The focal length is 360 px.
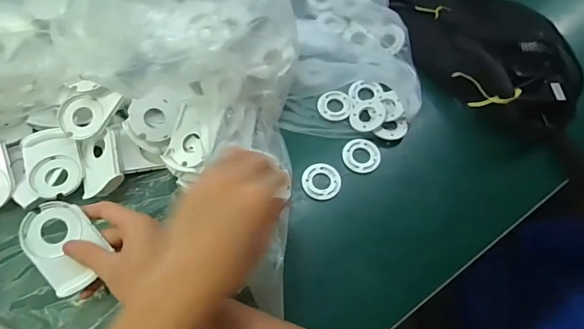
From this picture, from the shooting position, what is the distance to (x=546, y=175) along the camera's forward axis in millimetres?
432

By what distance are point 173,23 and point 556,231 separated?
4.224ft

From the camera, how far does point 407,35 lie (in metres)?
0.48

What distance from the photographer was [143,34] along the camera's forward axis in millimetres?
386

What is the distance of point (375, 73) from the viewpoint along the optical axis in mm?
453

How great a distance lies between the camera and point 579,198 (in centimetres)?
107.4

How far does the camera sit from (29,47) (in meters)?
0.41

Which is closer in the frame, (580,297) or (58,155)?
(58,155)

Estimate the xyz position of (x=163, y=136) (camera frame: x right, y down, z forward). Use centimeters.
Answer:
(-14.9, -3.2, 40.9)

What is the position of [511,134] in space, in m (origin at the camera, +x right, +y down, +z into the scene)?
(0.256, -0.035, 0.431)

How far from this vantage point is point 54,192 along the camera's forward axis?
390 millimetres

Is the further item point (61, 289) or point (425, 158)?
point (425, 158)

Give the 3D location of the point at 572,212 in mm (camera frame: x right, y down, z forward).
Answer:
(825, 140, 1098)

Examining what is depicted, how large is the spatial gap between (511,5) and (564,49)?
0.10m

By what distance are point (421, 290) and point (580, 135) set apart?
0.61 metres

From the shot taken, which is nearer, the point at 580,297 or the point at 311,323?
the point at 311,323

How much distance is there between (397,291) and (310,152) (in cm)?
17.8

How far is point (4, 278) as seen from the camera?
369 millimetres

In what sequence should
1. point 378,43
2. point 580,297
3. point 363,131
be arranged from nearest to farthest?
point 363,131 → point 378,43 → point 580,297

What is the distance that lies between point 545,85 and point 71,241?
1.798 ft

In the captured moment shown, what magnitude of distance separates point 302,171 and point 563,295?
125.3 cm

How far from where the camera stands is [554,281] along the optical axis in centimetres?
123.6

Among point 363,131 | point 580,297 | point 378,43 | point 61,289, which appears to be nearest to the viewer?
point 61,289
